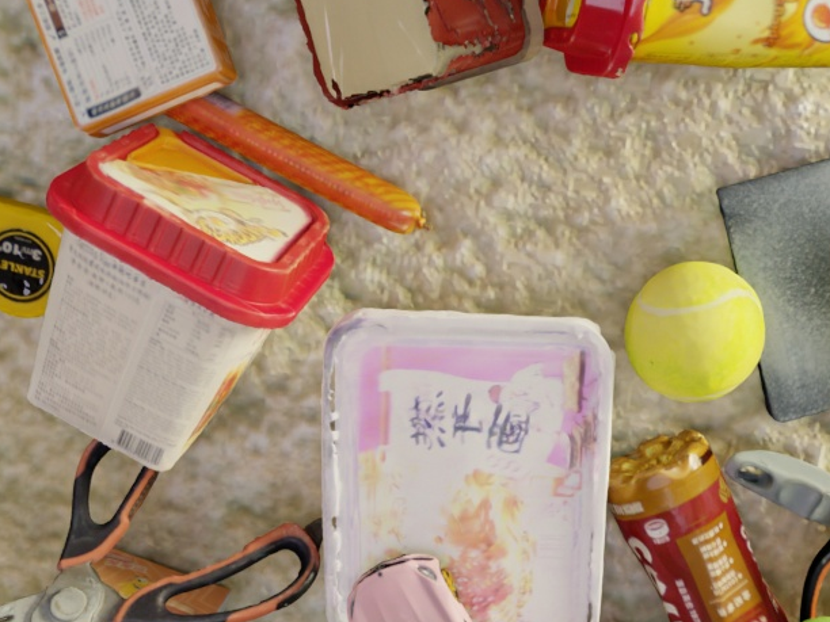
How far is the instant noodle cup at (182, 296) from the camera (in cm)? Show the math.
Endpoints: (226, 152), (70, 426)
Actual span ≈ 14.7 cm
Span in pixels = √((226 - 70)² + (426 - 152)²) = 315 px
Focal length ≈ 1240 px
Distance from the camera = focal length × actual span / span in pixels = 1240 × 14.7 / 315 = 57.9 cm
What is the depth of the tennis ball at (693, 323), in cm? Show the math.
Endpoints: (623, 331), (765, 331)
Actual span ≈ 6.6 cm
Span in pixels = 765 - 623 = 142 px
Distance from the camera = focal length × actual span / span in pixels = 1240 × 6.6 / 142 = 57.6 cm
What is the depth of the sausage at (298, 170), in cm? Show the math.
Endpoints: (186, 102), (425, 226)
Actual span ≈ 12.8 cm
Span in pixels = √((425 - 186)² + (226 - 102)²) = 269 px
Distance from the camera = focal length × actual span / span in pixels = 1240 × 12.8 / 269 = 59.0 cm
